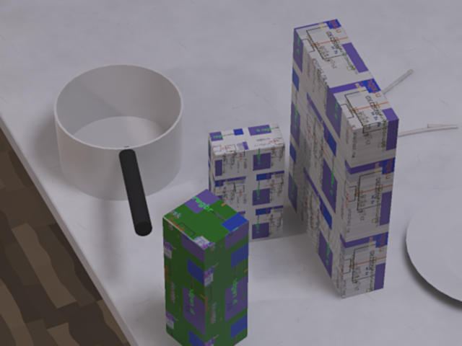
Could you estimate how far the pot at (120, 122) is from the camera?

2.43 m

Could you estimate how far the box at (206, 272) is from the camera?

2.01 m

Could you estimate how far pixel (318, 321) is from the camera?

2.18 m

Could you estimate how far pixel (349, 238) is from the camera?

2.13 m

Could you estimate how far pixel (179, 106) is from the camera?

2.35 m

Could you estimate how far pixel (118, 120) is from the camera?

2.44 m

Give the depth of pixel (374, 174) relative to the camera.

2.07 m

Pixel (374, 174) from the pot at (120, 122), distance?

0.49 m

